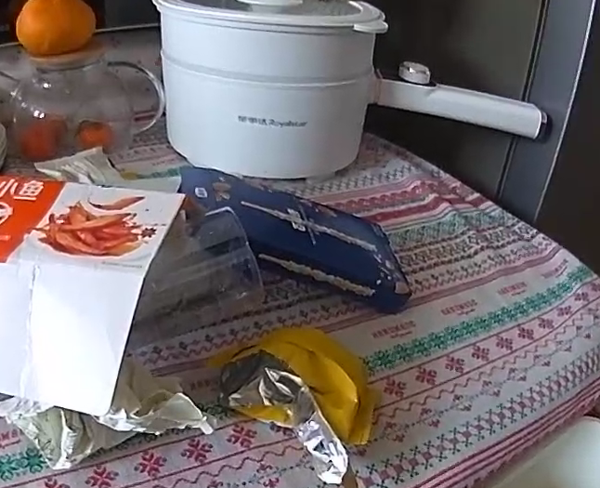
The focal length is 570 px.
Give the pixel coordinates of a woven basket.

Not in frame.

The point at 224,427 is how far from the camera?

31.7 cm.

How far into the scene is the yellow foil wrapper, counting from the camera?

31.6 cm.

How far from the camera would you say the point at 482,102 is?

60.3 cm.

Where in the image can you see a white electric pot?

257,88

